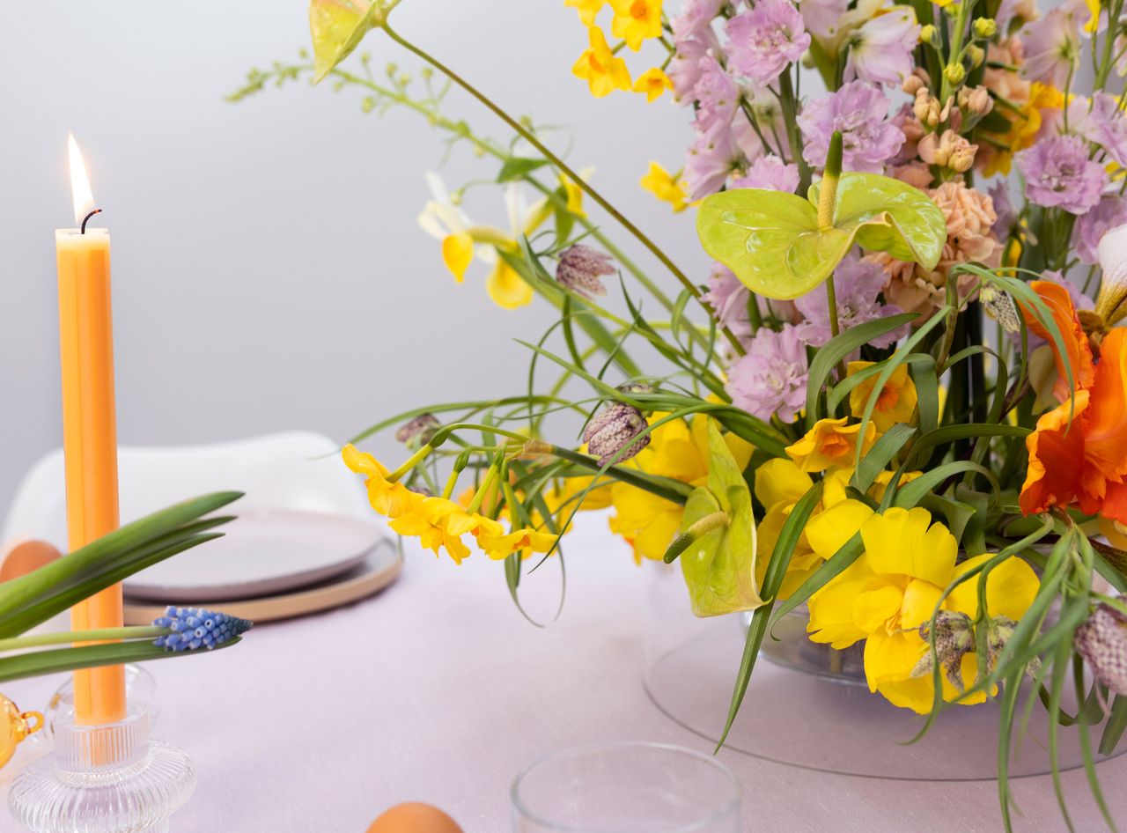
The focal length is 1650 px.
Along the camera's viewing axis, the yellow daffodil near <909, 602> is 69.0 cm out.
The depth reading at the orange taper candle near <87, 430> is 69.1 cm.
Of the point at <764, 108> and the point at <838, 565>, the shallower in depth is the point at <838, 565>.
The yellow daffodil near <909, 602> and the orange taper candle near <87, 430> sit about 35.3 cm from each other.
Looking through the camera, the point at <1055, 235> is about 85.2 cm away.
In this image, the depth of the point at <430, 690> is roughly 91.3 cm.
